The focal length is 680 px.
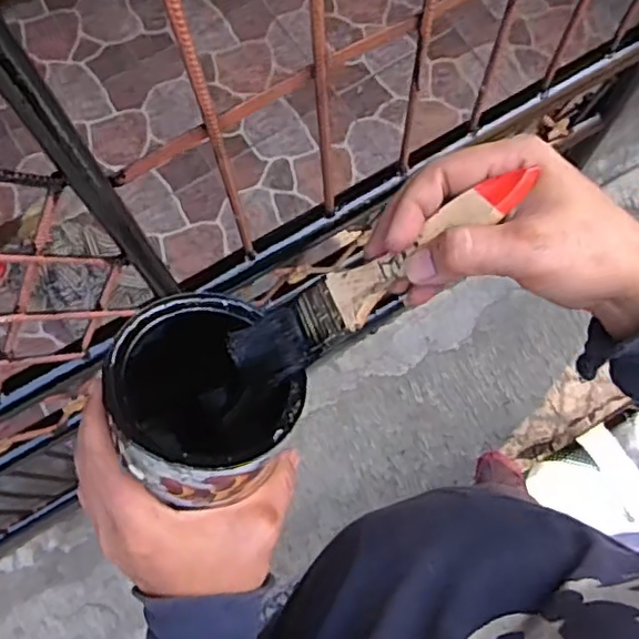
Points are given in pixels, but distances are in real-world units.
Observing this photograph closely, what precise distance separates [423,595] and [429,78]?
167.6 cm

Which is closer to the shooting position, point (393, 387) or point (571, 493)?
point (571, 493)

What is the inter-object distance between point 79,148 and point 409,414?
51.26 inches

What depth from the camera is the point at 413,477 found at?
1.716 meters

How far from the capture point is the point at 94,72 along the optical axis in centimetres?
179.6

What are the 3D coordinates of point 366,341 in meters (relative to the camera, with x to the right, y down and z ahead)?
(0.117, 0.054, 1.681)

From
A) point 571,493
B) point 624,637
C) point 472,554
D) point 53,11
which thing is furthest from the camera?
point 53,11

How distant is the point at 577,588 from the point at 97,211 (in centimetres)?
49.5

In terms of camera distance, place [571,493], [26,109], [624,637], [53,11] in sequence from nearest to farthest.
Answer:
[624,637] → [26,109] → [571,493] → [53,11]

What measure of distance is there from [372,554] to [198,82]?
38.5 cm

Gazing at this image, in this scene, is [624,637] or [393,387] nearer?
[624,637]

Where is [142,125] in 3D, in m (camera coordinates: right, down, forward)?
(-0.461, -0.504, 1.762)

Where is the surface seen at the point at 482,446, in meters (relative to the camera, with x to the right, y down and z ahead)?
(0.417, 0.326, 1.734)

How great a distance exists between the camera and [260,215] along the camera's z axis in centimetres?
173.9

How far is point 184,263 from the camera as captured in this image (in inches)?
67.12

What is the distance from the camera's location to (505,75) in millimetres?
1789

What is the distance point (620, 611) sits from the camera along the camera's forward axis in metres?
0.267

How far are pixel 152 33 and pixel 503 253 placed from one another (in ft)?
5.923

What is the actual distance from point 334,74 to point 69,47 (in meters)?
0.759

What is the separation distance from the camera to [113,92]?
1792 millimetres

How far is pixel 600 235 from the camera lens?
0.950 feet

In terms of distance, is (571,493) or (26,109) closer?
(26,109)

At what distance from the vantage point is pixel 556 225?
285 millimetres
